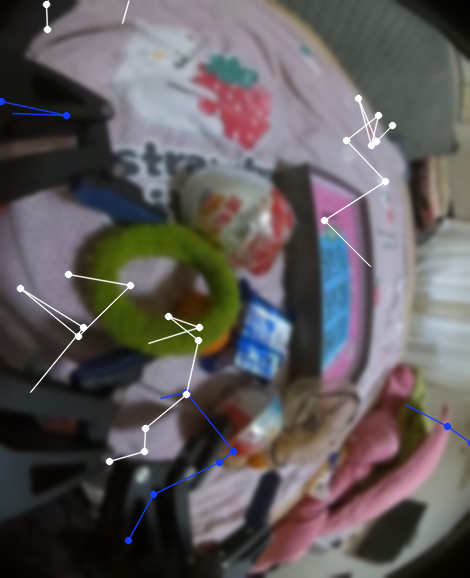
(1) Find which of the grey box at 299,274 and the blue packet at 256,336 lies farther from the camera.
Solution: grey box
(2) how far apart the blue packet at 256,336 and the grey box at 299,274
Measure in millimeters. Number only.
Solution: 70
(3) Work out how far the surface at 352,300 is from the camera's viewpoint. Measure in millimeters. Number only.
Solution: 316
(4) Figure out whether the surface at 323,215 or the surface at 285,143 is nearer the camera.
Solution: surface at 285,143
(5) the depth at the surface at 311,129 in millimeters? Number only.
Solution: 225
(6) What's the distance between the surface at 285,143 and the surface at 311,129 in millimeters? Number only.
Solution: 84
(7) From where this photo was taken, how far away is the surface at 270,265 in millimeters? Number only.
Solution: 144
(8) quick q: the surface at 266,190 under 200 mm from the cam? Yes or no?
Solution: yes
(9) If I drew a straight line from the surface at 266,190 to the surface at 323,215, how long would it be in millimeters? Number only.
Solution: 152
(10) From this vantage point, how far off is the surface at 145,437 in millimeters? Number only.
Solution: 119
